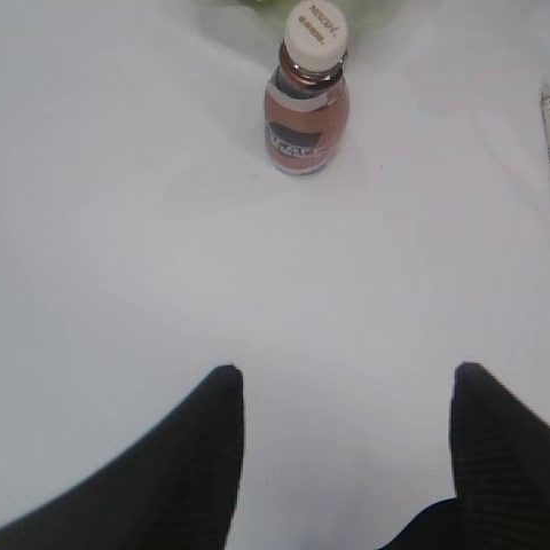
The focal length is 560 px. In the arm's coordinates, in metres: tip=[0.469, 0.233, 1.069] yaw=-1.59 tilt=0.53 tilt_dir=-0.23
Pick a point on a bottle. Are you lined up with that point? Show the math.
Bottle: pixel (307, 97)
Going straight down, the gripper lands at: (293, 361)
Error right in the picture ≈ 0.001 m
Error up in the picture ≈ 0.153 m
Picture right, in the arm's axes = (cos(yaw), sin(yaw)) = (cos(-1.59), sin(-1.59)) = (-0.019, -1.000)
Picture up, in the arm's axes = (-sin(yaw), cos(yaw)) = (1.000, -0.019)
Move = error right × picture right + error up × picture up = 0.001 × (-0.019, -1.000) + 0.153 × (1.000, -0.019) = (0.153, -0.004) m
Goal = tip + move = (0.469, 0.233) + (0.153, -0.004) = (0.622, 0.229) m
Length of the move = √(0.153² + (-0.004)²) = 0.153 m
Lined up (within 0.02 m)? 0.153 ≥ 0.02, so no
